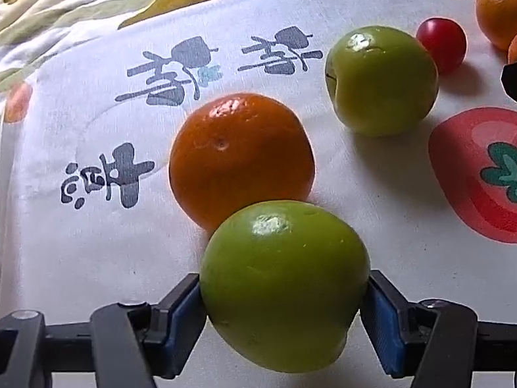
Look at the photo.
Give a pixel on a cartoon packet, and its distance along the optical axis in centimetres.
no cartoon packet in view
